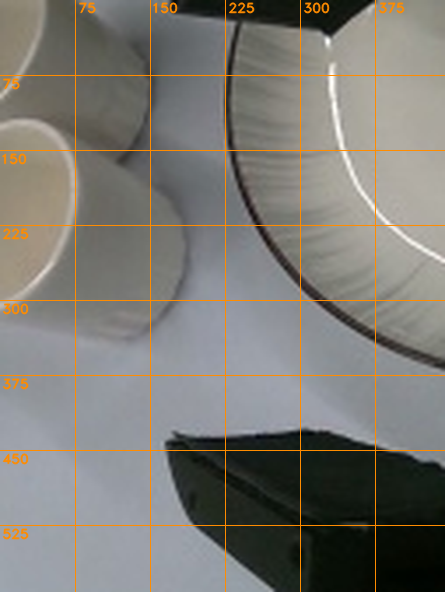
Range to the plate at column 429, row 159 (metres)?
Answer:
approximately 0.224 meters
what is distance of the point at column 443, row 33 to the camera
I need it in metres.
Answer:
approximately 0.231 meters
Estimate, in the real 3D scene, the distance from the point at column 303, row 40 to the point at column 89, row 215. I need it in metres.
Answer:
approximately 0.088 meters
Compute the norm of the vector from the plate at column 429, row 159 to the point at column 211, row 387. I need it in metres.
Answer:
approximately 0.101 meters
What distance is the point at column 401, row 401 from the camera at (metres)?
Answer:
approximately 0.227 meters
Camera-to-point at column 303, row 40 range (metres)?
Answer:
approximately 0.240 meters
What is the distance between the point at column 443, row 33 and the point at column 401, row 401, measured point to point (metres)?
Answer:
approximately 0.111 meters
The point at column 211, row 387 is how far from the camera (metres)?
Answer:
approximately 0.259 meters
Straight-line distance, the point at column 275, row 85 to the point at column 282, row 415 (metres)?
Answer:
approximately 0.103 meters
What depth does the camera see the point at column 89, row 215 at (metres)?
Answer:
approximately 0.221 meters
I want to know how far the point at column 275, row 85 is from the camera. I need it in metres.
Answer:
approximately 0.236 meters
